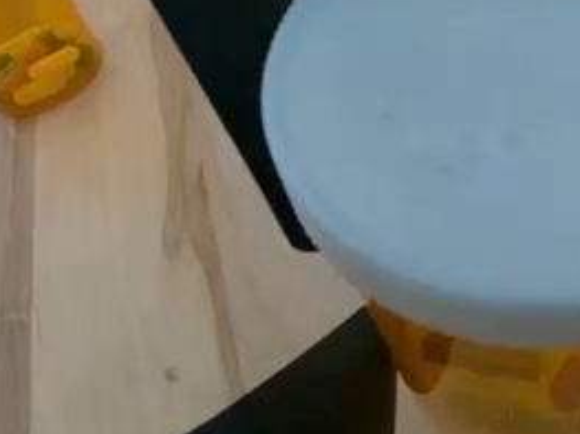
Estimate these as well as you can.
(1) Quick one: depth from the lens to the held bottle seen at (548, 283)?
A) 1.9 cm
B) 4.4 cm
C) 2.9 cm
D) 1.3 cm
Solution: B
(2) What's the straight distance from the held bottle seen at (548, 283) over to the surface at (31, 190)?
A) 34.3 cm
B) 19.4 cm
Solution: B
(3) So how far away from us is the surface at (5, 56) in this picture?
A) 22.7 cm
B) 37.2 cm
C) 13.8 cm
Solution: A
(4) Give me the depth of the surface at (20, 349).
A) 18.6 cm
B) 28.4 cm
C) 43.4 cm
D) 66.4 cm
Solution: A
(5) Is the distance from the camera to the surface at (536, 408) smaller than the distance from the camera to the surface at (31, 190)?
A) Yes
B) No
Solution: A
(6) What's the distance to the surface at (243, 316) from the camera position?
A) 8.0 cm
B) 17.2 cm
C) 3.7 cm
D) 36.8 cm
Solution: B
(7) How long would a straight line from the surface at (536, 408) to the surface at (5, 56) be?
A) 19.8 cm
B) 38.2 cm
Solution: A
